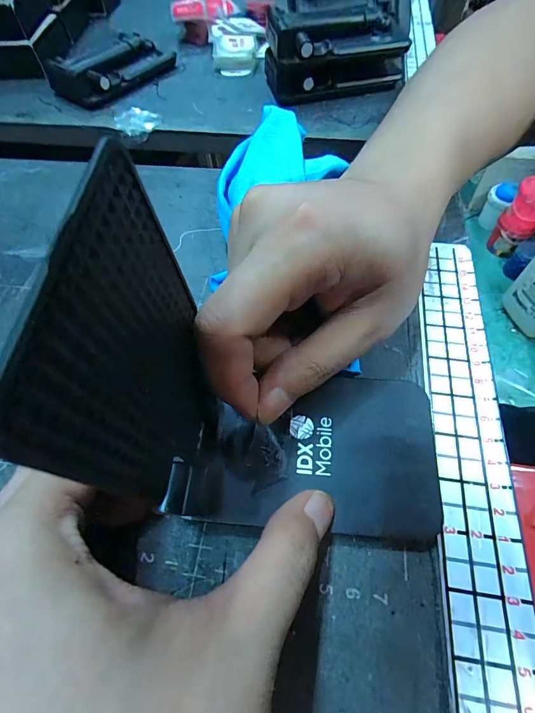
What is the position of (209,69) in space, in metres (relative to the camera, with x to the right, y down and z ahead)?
(-0.054, -0.267, 0.336)

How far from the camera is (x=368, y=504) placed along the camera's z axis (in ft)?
0.466

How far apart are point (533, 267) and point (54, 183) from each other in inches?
45.08

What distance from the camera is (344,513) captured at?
0.460ft

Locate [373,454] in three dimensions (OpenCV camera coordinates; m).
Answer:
(0.045, 0.041, 0.151)

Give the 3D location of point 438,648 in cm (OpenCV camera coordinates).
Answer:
(5.9, 10.1, 12.5)

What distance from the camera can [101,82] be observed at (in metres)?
0.303

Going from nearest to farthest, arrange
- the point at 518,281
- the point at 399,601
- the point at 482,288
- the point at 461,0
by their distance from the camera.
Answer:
the point at 399,601
the point at 518,281
the point at 482,288
the point at 461,0

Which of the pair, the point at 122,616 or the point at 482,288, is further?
the point at 482,288

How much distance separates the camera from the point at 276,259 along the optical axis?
111mm

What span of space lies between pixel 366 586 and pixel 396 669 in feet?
0.082

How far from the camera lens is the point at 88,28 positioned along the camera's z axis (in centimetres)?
39.6

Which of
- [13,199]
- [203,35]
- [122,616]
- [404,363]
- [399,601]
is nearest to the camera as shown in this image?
[122,616]

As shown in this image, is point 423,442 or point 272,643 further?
point 423,442

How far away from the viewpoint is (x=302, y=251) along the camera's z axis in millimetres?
112

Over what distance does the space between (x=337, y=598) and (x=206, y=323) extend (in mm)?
111

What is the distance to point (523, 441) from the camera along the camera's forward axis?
0.301m

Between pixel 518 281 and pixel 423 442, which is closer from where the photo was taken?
pixel 423 442

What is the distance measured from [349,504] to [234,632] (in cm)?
6.6

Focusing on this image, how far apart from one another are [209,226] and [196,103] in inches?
6.04

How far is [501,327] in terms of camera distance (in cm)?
111.3

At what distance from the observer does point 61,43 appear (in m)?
0.359

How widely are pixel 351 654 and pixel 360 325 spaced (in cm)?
11.7
